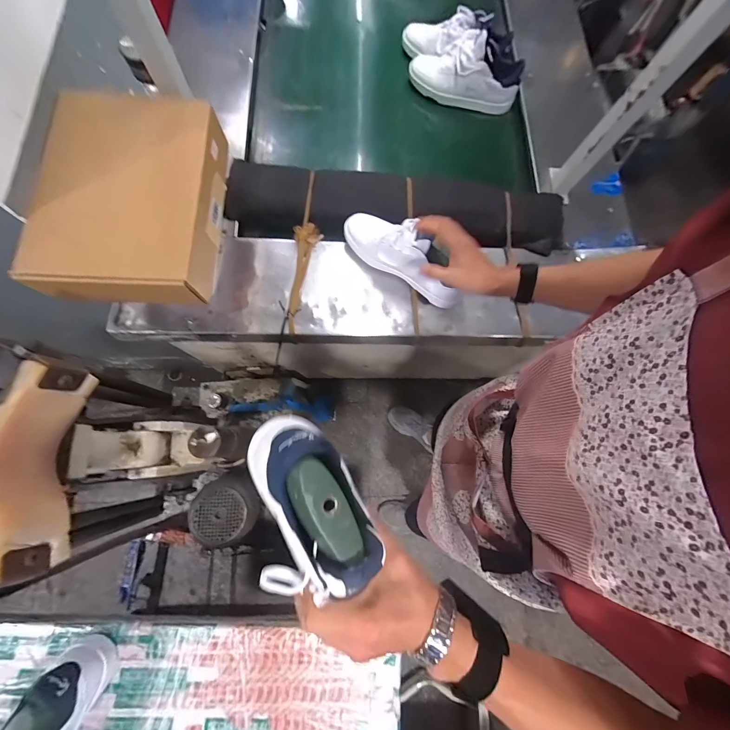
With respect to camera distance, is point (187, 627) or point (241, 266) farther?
point (241, 266)

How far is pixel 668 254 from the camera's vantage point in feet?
0.80

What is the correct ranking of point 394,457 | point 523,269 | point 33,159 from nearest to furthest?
point 523,269
point 33,159
point 394,457

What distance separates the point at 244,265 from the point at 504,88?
0.81m

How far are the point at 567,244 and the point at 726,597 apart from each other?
2.684 feet

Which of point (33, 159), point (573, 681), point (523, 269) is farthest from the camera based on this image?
point (33, 159)

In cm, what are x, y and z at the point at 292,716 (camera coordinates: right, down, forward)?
(-12.1, 59.1, 52.8)

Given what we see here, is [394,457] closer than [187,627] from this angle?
No

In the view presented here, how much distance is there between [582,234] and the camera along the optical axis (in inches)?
31.48

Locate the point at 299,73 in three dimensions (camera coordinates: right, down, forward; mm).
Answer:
(-183, -813, 875)

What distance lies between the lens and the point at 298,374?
129.4 cm

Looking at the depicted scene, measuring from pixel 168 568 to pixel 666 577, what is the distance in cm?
148.8

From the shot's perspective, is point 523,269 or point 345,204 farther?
point 345,204

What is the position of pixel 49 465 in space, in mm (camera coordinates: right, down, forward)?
(-328, 104, 327)

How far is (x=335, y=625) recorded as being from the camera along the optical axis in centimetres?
26.9

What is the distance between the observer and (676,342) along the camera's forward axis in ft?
0.69

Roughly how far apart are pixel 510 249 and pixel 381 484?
0.99 m

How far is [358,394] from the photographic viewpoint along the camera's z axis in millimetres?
1409

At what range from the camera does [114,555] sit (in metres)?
1.22

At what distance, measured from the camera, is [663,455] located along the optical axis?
0.655 ft

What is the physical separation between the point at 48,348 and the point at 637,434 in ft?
5.17

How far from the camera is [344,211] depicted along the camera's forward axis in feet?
2.81

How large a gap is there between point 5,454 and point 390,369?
3.391 ft
